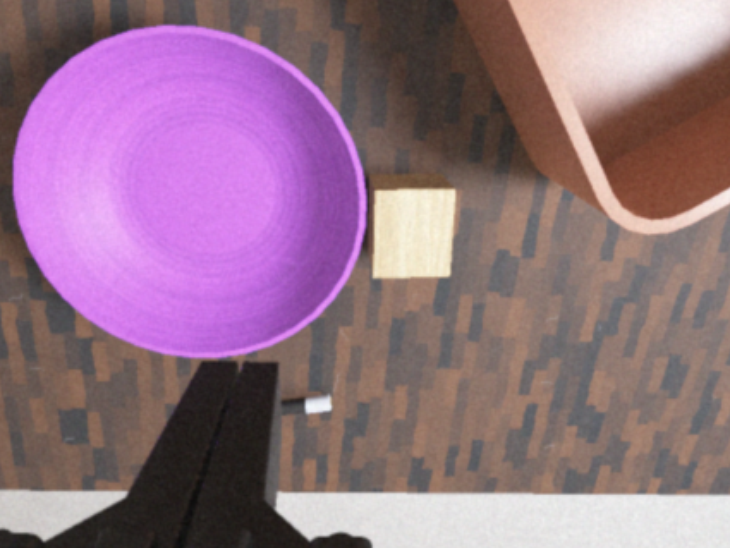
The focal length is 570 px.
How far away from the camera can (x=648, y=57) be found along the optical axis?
315mm

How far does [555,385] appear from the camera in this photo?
0.407 metres

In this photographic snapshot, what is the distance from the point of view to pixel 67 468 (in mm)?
402

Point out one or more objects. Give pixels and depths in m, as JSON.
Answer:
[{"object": "bowl", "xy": [189, 191], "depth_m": 0.325}, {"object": "battery", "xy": [306, 404], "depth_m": 0.385}, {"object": "bin", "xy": [679, 4], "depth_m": 0.305}, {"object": "block", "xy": [411, 225], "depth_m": 0.311}]

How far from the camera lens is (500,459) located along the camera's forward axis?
16.95 inches

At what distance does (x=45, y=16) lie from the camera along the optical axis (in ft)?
0.937

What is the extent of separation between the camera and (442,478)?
0.434 metres

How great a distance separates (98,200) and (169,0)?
11.5 cm

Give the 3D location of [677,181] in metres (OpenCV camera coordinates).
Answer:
(0.159, -0.047, 0.286)

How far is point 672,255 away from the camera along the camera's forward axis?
1.219ft

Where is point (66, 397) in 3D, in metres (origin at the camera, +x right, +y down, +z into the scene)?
(-0.199, 0.082, 0.379)

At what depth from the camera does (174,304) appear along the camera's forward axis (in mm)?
337
